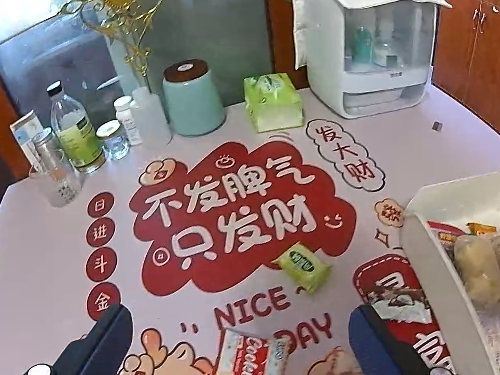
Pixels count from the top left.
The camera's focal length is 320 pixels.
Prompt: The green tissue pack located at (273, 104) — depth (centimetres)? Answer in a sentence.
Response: From the lens, the green tissue pack located at (273, 104) is about 56.8cm away.

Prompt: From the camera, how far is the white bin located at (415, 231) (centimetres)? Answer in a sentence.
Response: The distance between the lens and the white bin located at (415, 231) is 34.5cm.

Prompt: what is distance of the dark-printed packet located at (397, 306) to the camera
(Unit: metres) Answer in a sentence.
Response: Seen from the camera, the dark-printed packet located at (397, 306) lies at a depth of 0.329m.

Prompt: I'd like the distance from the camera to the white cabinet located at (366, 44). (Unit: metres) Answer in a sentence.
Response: The white cabinet located at (366, 44) sits 0.491m from the camera.

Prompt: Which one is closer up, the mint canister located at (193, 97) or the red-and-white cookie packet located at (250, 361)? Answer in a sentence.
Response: Comparing the mint canister located at (193, 97) with the red-and-white cookie packet located at (250, 361), the nearer to the camera is the red-and-white cookie packet.

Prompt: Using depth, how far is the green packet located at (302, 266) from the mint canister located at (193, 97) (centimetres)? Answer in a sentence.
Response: A string stretched from the green packet located at (302, 266) to the mint canister located at (193, 97) would measure 37.8cm.

